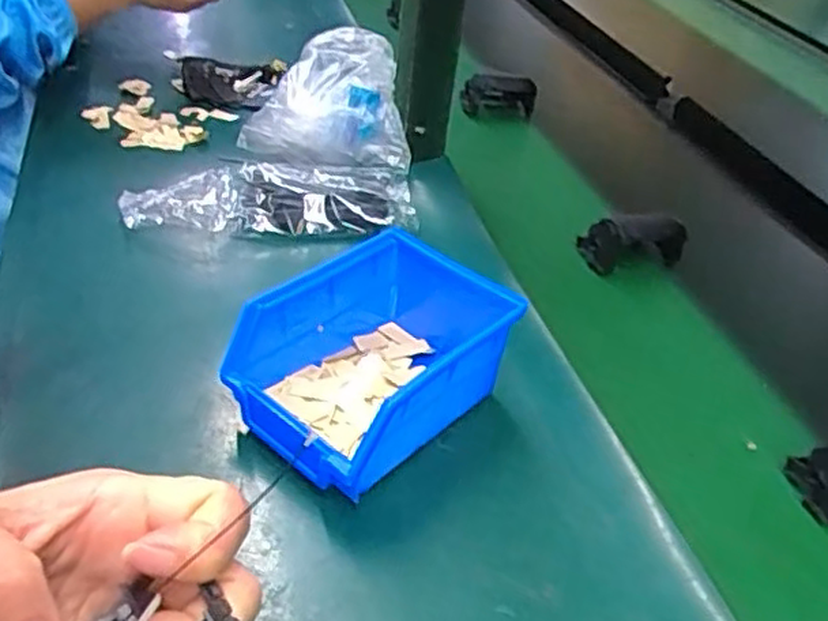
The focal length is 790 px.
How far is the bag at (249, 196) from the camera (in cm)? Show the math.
Endpoints: (118, 198), (414, 207)
Actual span ≈ 23.5 cm
Span in pixels = √((414 - 118)² + (207 - 198)²) = 296 px
Depth = focal length × actual span / span in pixels = 790 × 23.5 / 296 = 62.7 cm
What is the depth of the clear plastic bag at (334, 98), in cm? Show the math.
Endpoints: (236, 141), (407, 141)
Actual span ≈ 14.7 cm
Span in pixels = 407 - 236 = 171 px
Depth = focal length × actual span / span in pixels = 790 × 14.7 / 171 = 67.9 cm
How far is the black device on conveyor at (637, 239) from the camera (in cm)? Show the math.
Endpoints: (576, 249), (687, 233)
Actual span ≈ 8.9 cm
Span in pixels = √((687 - 576)² + (249 - 233)²) = 112 px
Depth = focal length × actual span / span in pixels = 790 × 8.9 / 112 = 62.8 cm
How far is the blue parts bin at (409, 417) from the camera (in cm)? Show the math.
Endpoints: (256, 437), (468, 268)
Actual span ≈ 15.6 cm
Span in pixels = √((468 - 256)² + (437 - 268)²) = 271 px
Depth = focal length × actual span / span in pixels = 790 × 15.6 / 271 = 45.5 cm
